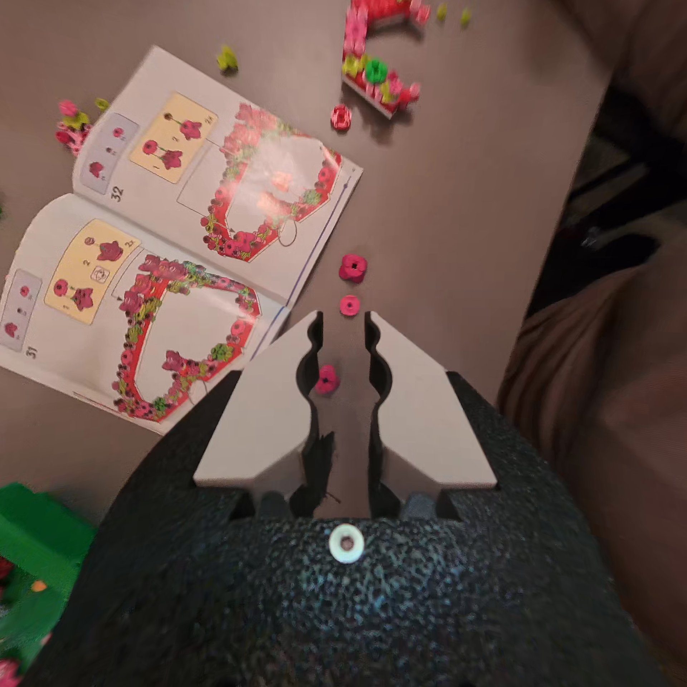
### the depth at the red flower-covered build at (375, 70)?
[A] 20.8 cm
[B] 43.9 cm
[A]

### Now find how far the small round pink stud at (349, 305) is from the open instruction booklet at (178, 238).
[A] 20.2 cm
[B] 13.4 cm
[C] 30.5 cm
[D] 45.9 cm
[B]

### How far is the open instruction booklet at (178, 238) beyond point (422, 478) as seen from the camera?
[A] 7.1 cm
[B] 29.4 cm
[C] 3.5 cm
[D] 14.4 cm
[D]

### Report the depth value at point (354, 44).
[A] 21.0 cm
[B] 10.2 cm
[A]

